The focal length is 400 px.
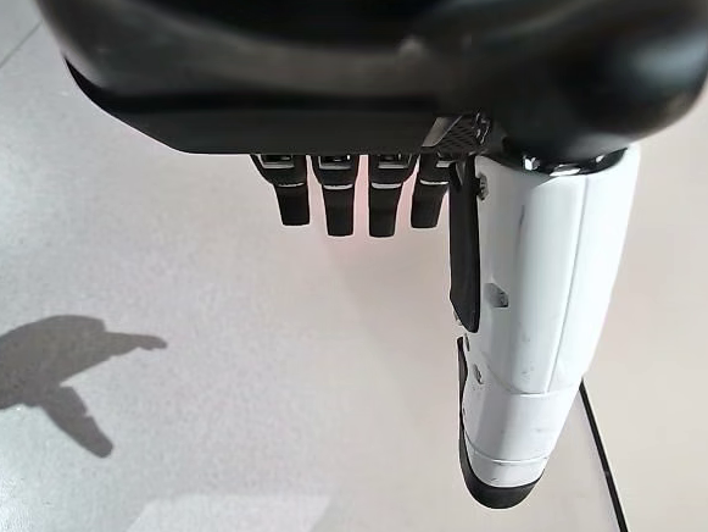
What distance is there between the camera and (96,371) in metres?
0.498

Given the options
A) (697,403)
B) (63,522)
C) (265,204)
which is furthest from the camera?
(697,403)

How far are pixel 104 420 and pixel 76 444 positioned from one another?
3.5cm

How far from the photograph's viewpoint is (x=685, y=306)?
1.131m

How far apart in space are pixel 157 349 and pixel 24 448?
0.163m

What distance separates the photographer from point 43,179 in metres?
0.525

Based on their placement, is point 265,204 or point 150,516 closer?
point 150,516

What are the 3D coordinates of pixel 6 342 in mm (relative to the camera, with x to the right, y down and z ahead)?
(-386, 85, 453)

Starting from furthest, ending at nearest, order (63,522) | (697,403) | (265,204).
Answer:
(697,403) → (265,204) → (63,522)

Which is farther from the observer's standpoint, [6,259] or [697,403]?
[697,403]

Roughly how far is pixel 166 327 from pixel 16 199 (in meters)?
0.238

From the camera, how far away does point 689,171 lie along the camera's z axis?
116.1cm

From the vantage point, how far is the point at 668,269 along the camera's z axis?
1140mm

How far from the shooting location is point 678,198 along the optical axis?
1.155 m

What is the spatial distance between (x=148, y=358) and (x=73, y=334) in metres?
0.089

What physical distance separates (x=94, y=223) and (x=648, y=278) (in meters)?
1.364

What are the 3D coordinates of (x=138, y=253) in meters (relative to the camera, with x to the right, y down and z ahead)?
(-0.305, -0.018, 0.570)

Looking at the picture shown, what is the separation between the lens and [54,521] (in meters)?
0.434

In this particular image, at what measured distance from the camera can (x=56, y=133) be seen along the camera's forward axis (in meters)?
0.553

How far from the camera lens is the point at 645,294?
1.144m

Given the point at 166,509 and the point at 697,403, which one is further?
the point at 697,403

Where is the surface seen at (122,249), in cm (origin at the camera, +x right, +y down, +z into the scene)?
(-32.0, -2.3, 55.8)

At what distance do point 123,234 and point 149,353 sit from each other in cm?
16.9
